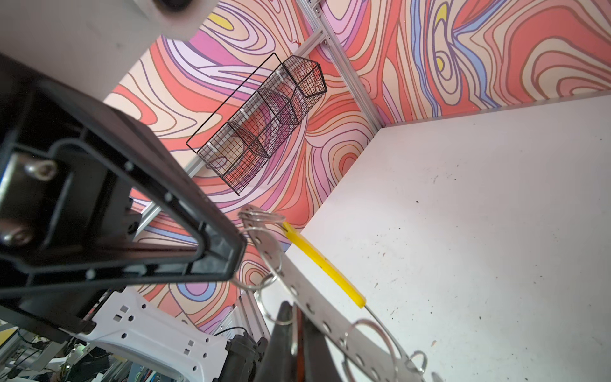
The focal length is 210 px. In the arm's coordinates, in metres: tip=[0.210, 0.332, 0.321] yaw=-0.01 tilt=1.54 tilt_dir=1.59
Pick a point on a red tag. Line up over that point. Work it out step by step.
Red tag: at (299, 341)
Going straight down, the gripper lands at: (291, 312)
Error right in the picture ≈ 0.012 m
Error up in the picture ≈ -0.019 m
Picture right, in the arm's axes = (cos(yaw), sin(yaw)) = (cos(-0.01), sin(-0.01)) = (1.000, -0.010)
Picture up, in the arm's axes = (-sin(yaw), cos(yaw)) = (0.010, 1.000)
Move = error right × picture right + error up × picture up = 0.012 × (1.000, -0.010) + (-0.019) × (0.010, 1.000) = (0.012, -0.019) m
New position = tip + move = (0.210, 0.332) + (0.012, -0.019) = (0.222, 0.313) m
Length of the move = √(0.012² + (-0.019)²) = 0.022 m
Already lined up (within 0.02 m)? 0.022 ≥ 0.02, so no
